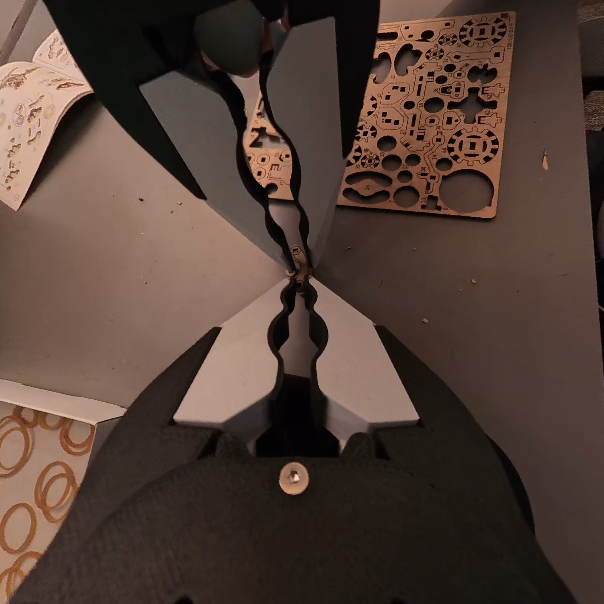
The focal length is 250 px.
**nearer the camera? the matte grey table located at <97, 261> or the laser-cut plywood sheet located at <441, 131>**
the laser-cut plywood sheet

**What is the true 3D distance from the matte grey table located at <97, 261> to the laser-cut plywood sheet located at <441, 131>, in centimetres? No need to be exact.**
roughly 28 centimeters

**Of pixel <19, 13> and pixel <374, 195>, is the latter farther from the camera? Write 1 for yes and 0 for no.**
0

**Compute the depth of pixel <488, 379> in camera coordinates. (in centimetres) No need to be exact.**
roughly 14 centimeters

**Work out which of pixel <446, 347> and pixel <12, 175> is closer to the camera.**
pixel <446, 347>

